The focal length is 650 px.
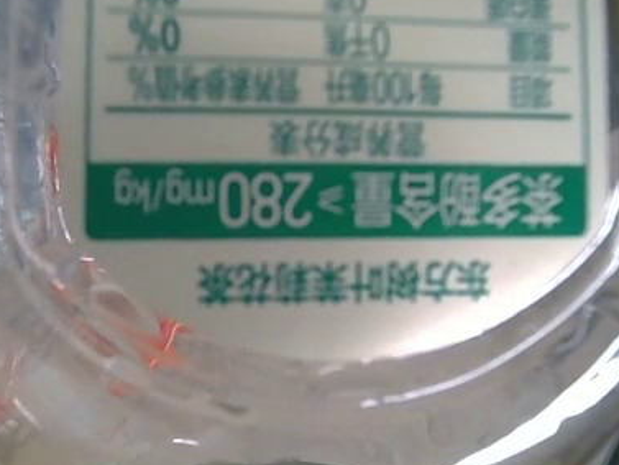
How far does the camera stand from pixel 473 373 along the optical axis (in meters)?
0.064

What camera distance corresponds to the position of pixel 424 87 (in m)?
0.060

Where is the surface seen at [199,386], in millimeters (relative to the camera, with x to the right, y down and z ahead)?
(-10, 14, 59)

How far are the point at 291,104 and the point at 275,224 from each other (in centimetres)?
1.1

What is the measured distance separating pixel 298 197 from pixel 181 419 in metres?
0.023

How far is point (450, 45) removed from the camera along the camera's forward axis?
0.061 meters

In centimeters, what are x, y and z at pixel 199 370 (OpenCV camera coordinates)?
(-1.0, 1.3, 5.9)

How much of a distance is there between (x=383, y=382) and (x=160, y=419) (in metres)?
0.021

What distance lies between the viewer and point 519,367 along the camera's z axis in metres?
0.065

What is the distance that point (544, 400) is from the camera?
0.067m

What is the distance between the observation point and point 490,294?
0.062 m

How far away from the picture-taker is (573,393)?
0.068 meters

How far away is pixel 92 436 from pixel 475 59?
50 millimetres

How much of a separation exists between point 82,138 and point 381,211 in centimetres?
2.8

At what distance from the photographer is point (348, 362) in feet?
0.198

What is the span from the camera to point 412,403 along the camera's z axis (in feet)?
0.205

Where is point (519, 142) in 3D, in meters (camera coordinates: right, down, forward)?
(0.020, -0.008, 0.062)
